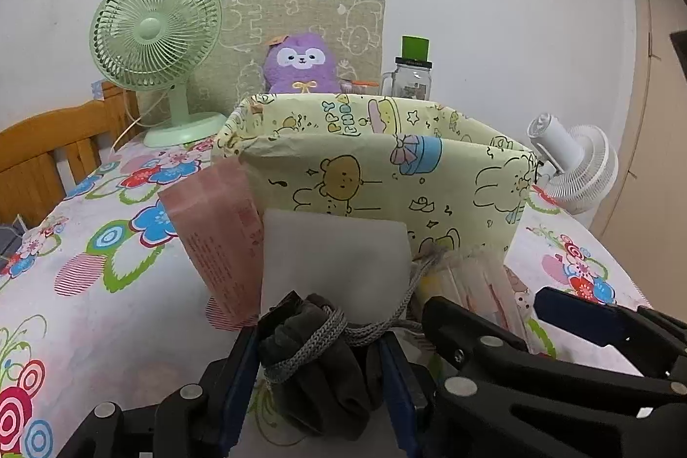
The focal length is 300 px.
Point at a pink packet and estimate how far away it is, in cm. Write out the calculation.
Position in the image: (219, 240)
Opposite edges: (192, 263), (264, 228)
Span in pixels = √((264 - 192)² + (263 - 228)²) = 80 px
Physical span ≈ 3.7 cm
Depth = focal length · physical span / span in pixels = 300 · 3.7 / 80 = 13.9 cm
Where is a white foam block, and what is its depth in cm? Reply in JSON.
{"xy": [334, 259], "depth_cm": 13.3}
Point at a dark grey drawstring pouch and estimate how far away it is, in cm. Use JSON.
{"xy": [317, 377], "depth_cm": 10.4}
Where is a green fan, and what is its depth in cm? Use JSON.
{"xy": [156, 39], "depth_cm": 30.3}
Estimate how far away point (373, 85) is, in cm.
49.3
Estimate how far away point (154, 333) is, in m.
0.163
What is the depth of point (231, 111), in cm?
59.7
